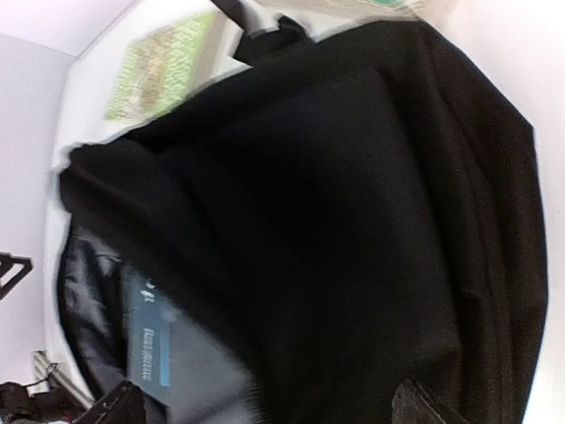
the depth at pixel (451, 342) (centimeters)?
14.1

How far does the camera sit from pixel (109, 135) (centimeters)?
49.4

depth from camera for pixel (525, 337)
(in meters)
0.135

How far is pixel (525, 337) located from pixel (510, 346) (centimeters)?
0.9

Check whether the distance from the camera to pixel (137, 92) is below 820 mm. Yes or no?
yes

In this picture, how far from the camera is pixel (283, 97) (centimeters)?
18.9

